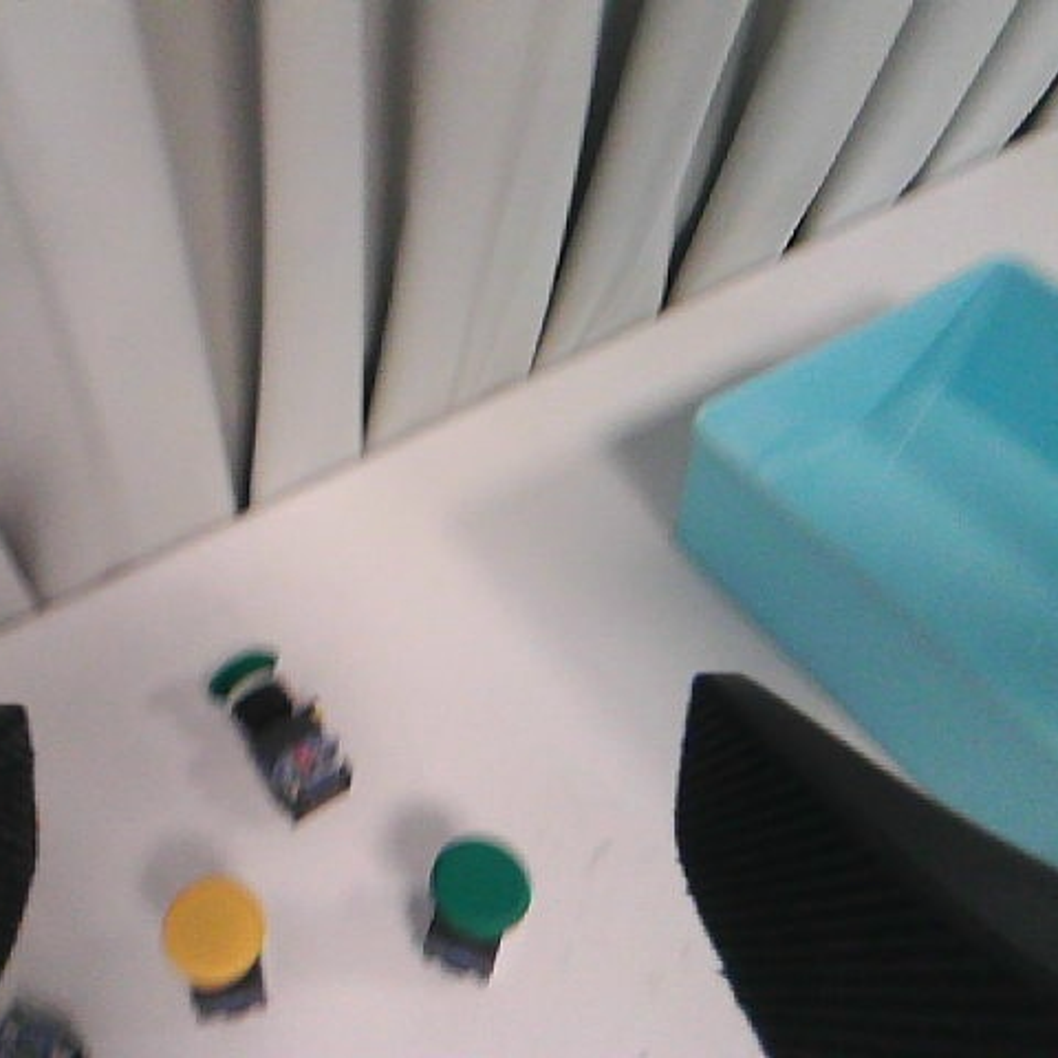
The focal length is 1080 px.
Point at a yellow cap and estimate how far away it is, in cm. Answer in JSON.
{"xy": [214, 924], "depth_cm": 40.1}
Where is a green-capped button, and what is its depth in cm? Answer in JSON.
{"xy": [479, 876], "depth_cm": 41.5}
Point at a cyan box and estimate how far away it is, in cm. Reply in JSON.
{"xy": [889, 497], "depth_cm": 61.3}
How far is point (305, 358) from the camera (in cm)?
51.9
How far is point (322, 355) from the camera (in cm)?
52.6
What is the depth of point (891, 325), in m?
0.574
